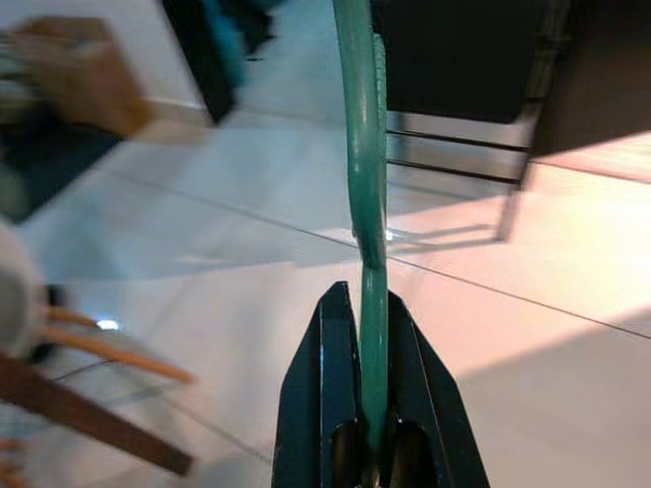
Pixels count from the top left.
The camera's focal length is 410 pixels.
What is the depth value of the spot at pixel (482, 89)?

31 in

How much distance lies between the spot at pixel (379, 366) and the spot at pixel (482, 89), point to point?

33 in

Would the spot at pixel (364, 88) be more than 2 in from the camera in this shot?

yes

How far does the camera sit from the spot at pixel (607, 326)?

32 in

